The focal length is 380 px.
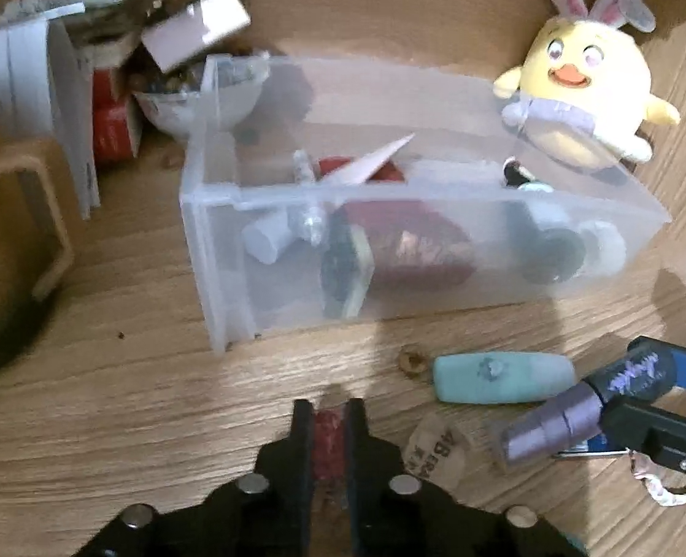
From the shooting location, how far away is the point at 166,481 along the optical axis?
0.110 metres

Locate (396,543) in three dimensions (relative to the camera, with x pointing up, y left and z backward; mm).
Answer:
(-52, -11, -60)

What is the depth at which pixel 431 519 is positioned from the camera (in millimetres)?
63

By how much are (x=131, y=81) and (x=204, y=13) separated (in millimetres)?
70

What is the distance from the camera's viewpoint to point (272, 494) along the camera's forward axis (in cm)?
7.3

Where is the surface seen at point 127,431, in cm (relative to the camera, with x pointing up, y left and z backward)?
(-5.7, 8.3, -12.0)

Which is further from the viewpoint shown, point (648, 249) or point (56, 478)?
point (648, 249)

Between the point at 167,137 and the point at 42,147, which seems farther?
the point at 167,137

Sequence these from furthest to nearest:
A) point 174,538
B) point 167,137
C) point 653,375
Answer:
point 167,137 > point 653,375 > point 174,538

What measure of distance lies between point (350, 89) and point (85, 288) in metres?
0.205

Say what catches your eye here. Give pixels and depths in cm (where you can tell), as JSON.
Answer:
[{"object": "mint tube", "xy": [502, 376], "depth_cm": 14.7}, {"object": "clear bin", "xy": [220, 264]}, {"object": "yellow plush chick", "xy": [582, 98], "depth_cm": 28.5}, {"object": "small pink charm", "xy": [329, 448], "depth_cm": 12.2}]

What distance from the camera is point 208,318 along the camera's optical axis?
132 millimetres

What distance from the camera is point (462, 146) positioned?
293 millimetres

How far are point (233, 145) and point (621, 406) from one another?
0.859 feet

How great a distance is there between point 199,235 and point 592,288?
0.767 feet

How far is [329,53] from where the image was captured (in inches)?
12.72

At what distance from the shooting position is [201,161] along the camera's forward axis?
107mm

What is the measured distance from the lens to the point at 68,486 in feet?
0.321
